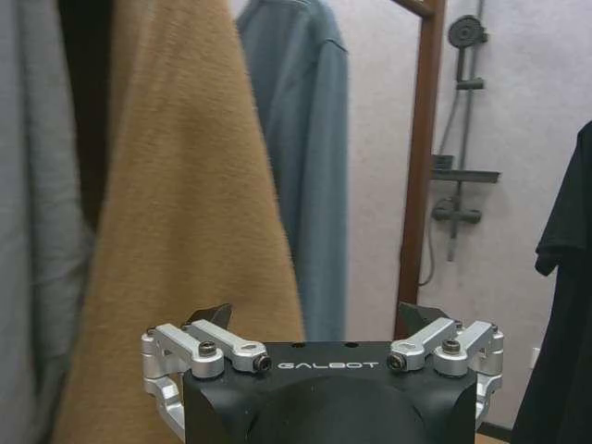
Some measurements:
Give the depth of the spot at <516, 92> relative to the camera. Give it in meters. No need to be exact. 1.4 m
At what distance from the camera does the spot at <538, 91> appear? Give it in meters. No need to be exact. 1.4 m
What distance is the spot at <530, 229> from the camera at? Give it in meters. No need to be exact. 1.5 m
So how far is the spot at <523, 80> from the spot at <399, 108>? Give it in meters. No need to be exact. 0.5 m
